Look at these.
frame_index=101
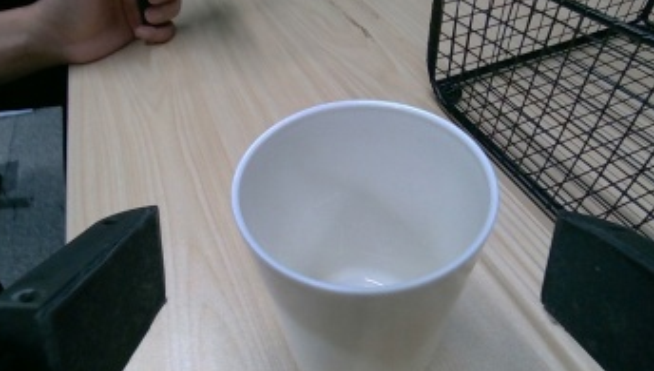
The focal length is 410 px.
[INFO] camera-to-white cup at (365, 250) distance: 19.0 centimeters
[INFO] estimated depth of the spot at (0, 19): 32.9 centimeters
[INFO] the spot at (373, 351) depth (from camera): 12.2 centimeters
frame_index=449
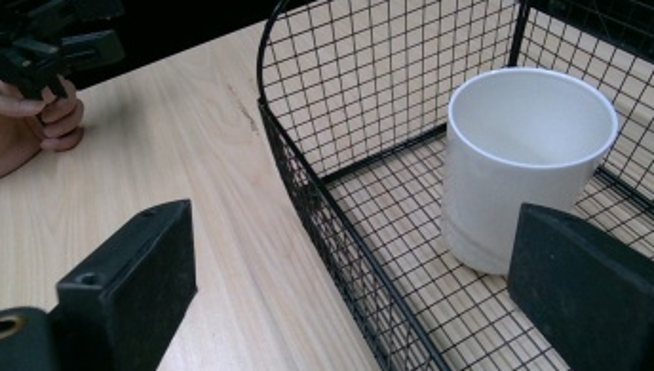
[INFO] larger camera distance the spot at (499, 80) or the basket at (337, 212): the spot at (499, 80)
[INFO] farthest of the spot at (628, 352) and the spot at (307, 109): the spot at (307, 109)
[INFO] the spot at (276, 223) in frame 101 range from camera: 14.8 centimeters
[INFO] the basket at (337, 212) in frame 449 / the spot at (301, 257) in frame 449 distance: 11.6 centimeters
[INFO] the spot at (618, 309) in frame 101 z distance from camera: 7.5 centimeters
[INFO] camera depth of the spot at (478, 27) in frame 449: 45.1 centimeters
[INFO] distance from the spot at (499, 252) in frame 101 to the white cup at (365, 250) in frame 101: 7.7 centimeters
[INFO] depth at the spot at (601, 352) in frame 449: 6.7 centimeters
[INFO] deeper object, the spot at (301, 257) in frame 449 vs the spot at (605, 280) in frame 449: the spot at (301, 257) in frame 449
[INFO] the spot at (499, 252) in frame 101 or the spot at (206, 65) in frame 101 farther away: the spot at (206, 65) in frame 101
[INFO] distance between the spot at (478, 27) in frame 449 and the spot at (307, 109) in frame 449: 21.1 centimeters
